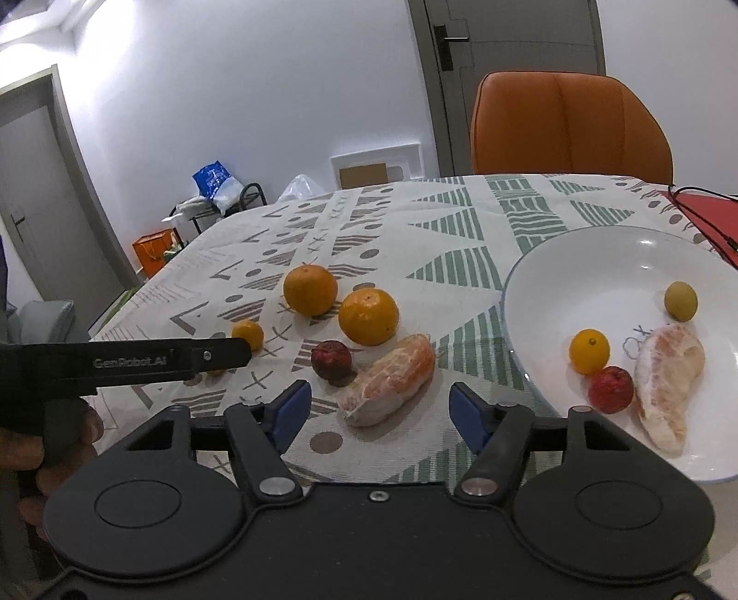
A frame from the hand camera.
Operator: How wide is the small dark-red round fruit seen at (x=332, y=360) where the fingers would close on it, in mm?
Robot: 24 millimeters
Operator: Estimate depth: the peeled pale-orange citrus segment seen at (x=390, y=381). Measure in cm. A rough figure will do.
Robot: 17 centimeters
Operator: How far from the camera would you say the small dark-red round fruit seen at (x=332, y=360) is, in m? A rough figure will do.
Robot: 0.19 meters
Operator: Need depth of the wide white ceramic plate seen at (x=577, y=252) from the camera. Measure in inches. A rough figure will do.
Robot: 8 inches
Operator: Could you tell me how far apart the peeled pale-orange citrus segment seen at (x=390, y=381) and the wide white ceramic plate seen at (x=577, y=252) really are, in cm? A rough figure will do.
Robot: 15 centimeters
